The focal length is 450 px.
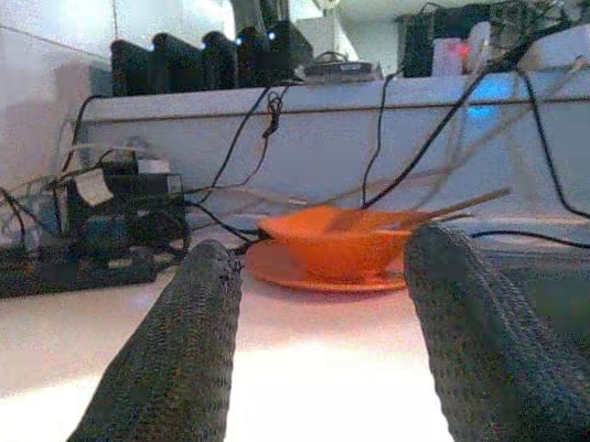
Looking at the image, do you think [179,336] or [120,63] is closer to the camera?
[179,336]

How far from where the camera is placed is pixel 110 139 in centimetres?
76.7

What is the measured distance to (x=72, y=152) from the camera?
0.734 m

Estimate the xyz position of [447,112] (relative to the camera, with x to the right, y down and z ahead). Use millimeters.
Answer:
(206, -146, 609)

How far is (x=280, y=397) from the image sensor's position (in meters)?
0.265

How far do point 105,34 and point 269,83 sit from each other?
0.382m

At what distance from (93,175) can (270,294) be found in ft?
1.152

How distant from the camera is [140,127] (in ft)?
2.448

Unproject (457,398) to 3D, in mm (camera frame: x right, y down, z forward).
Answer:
(27, 30, 74)

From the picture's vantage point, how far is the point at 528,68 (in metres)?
0.572

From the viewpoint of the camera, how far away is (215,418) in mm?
75

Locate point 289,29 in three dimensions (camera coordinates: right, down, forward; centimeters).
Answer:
(-0.9, -29.6, 69.5)

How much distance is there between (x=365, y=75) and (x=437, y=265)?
22.08 inches

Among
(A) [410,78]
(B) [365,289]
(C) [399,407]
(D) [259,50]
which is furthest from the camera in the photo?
(D) [259,50]

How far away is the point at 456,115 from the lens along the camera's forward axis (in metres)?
0.599

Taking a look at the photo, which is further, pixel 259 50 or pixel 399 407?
pixel 259 50

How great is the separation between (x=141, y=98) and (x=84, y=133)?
0.461ft

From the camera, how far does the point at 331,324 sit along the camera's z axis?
37.1cm

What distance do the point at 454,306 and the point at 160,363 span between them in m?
0.049

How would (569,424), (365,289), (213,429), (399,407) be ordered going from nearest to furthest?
(569,424)
(213,429)
(399,407)
(365,289)

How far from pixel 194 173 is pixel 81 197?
18.1 centimetres

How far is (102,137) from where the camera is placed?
2.530 ft

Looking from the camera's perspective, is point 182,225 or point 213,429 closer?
point 213,429
